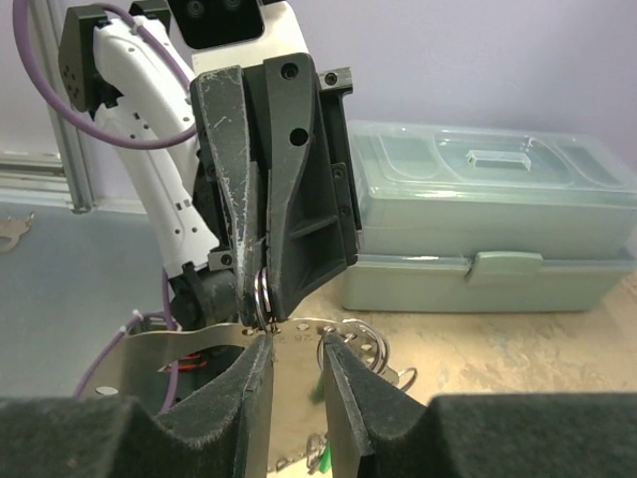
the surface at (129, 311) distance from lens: 62.1 centimetres
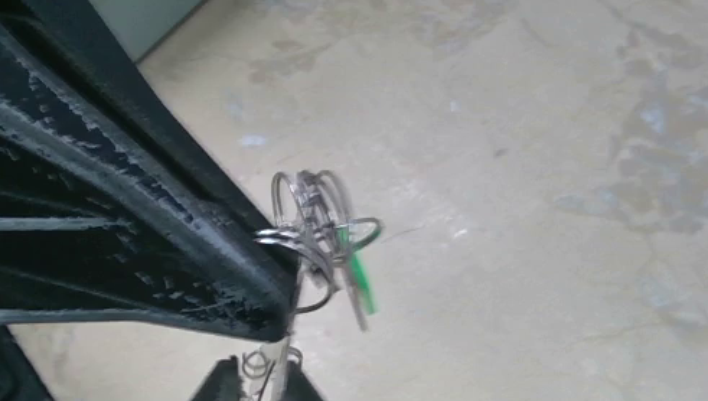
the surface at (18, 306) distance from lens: 10.8 centimetres
